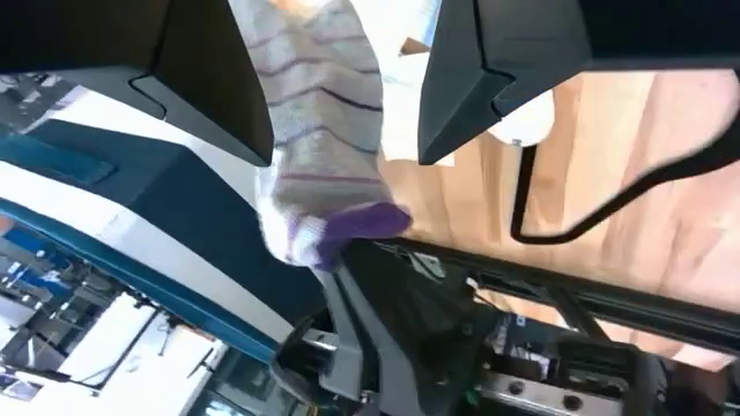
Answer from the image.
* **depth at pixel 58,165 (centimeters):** 29.2
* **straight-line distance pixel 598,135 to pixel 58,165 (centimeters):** 43.8
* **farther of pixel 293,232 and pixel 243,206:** pixel 243,206
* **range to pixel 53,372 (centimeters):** 313.9
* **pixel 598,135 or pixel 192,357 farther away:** pixel 192,357
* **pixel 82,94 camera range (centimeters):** 42.7
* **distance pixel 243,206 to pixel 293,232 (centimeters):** 23.1
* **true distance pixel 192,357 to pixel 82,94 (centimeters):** 424.7
